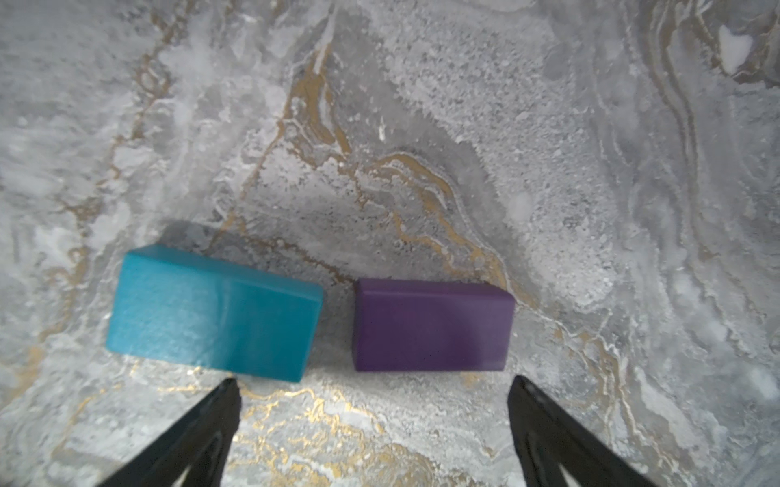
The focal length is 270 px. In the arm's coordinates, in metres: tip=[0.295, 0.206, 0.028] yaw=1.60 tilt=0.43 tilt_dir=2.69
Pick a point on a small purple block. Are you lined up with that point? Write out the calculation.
Small purple block: at (431, 325)
Where the gripper would land: (377, 383)
Offset right in the picture ≈ 0.021 m
Offset up in the picture ≈ 0.019 m
Picture right, in the arm's axes = (cos(yaw), sin(yaw)) = (cos(1.60), sin(1.60)) = (-0.029, 1.000)
Picture up, in the arm's axes = (-sin(yaw), cos(yaw)) = (-1.000, -0.029)
Move = offset right * picture right + offset up * picture up = 0.021 * (-0.029, 1.000) + 0.019 * (-1.000, -0.029) = (-0.020, 0.020) m
New position = tip + move = (0.295, 0.206) + (-0.020, 0.020) = (0.275, 0.226) m
Length of the move = sqrt((-0.020)^2 + 0.020^2) = 0.028 m
Lined up (within 0.02 m)? 0.028 >= 0.02, so no
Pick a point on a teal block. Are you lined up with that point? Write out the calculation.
Teal block: at (211, 311)
Where the gripper would land: (377, 383)
Offset right in the picture ≈ -0.054 m
Offset up in the picture ≈ 0.029 m
Picture right, in the arm's axes = (cos(yaw), sin(yaw)) = (cos(1.60), sin(1.60)) = (-0.029, 1.000)
Picture up, in the arm's axes = (-sin(yaw), cos(yaw)) = (-1.000, -0.029)
Move = offset right * picture right + offset up * picture up = -0.054 * (-0.029, 1.000) + 0.029 * (-1.000, -0.029) = (-0.027, -0.055) m
New position = tip + move = (0.295, 0.206) + (-0.027, -0.055) = (0.268, 0.151) m
Length of the move = sqrt((-0.027)^2 + (-0.055)^2) = 0.061 m
Lined up (within 0.02 m)? 0.061 >= 0.02, so no
